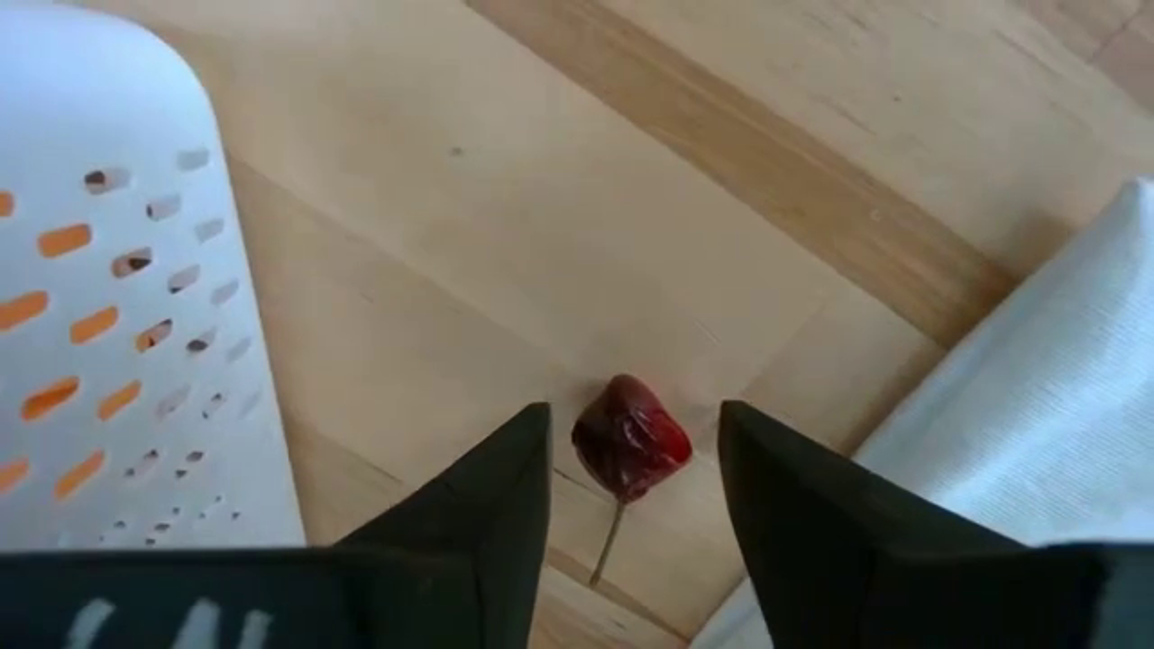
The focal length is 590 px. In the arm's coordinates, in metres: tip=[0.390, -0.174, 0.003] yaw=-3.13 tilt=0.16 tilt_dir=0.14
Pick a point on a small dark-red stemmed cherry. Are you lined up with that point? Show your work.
Small dark-red stemmed cherry: pixel (630, 440)
Going straight down, the gripper lands at: (645, 424)
Error right in the picture: about -0.002 m
Error up in the picture: about 0.002 m
Picture right, in the arm's axes = (cos(yaw), sin(yaw)) = (cos(-3.13), sin(-3.13)) = (-1.000, -0.012)
Picture up, in the arm's axes = (-sin(yaw), cos(yaw)) = (0.012, -1.000)
Move = error right * picture right + error up * picture up = -0.002 * (-1.000, -0.012) + 0.002 * (0.012, -1.000) = (0.002, -0.002) m
New position = tip + move = (0.390, -0.174) + (0.002, -0.002) = (0.392, -0.176) m
Length of the move = sqrt(0.002^2 + (-0.002)^2) = 0.003 m
Lined up (within 0.02 m)? 0.003 < 0.02, so yes
